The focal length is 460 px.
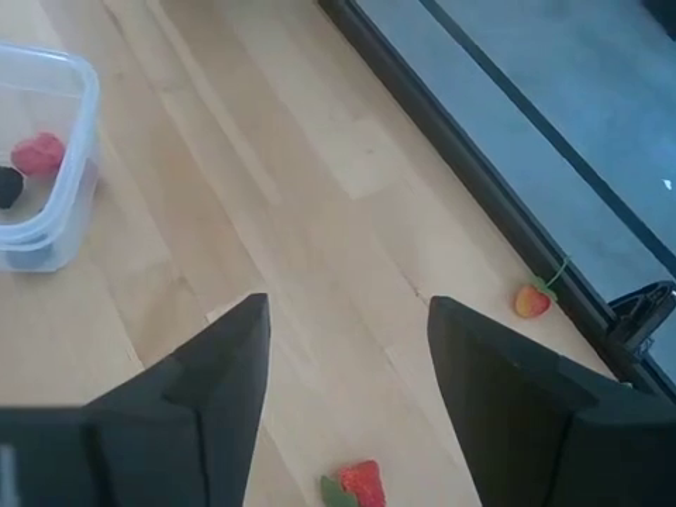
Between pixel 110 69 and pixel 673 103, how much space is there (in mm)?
2496

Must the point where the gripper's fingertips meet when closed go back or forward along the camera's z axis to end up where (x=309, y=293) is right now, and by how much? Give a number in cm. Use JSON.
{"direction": "forward", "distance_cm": 20.6}

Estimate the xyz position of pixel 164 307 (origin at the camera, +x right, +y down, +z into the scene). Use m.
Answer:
(-0.112, 0.035, 0.285)

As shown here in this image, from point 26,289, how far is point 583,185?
188.7 centimetres

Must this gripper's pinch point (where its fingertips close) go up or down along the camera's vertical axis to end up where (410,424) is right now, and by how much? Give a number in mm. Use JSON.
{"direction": "down", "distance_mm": 91}

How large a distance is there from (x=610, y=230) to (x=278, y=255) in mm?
1718

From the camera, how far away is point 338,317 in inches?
12.36

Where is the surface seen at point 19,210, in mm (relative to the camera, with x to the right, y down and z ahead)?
(-212, -29, 286)

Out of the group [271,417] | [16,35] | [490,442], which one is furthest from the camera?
[16,35]

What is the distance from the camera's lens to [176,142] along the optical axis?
0.339 meters

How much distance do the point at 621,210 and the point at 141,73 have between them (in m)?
1.851

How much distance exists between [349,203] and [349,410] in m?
0.154

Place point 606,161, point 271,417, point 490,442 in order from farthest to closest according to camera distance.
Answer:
1. point 606,161
2. point 271,417
3. point 490,442

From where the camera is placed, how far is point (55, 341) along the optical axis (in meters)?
0.259

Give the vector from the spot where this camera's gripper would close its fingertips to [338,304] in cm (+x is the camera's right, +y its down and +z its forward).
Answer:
(-0.3, 1.7, 20.8)

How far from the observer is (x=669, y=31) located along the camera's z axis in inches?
93.34

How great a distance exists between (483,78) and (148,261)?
1.899 m

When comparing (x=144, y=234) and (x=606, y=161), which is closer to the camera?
(x=144, y=234)

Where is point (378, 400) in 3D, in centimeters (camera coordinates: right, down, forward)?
(2.5, 9.5, 29.7)

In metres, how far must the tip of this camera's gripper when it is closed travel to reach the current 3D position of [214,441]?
0.049

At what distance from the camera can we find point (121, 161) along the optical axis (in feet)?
1.052

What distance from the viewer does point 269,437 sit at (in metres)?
0.269

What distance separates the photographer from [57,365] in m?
0.254

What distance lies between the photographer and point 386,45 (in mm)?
417

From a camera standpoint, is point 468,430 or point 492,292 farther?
point 492,292

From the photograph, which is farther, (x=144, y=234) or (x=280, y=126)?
(x=280, y=126)

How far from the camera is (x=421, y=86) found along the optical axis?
0.406 metres
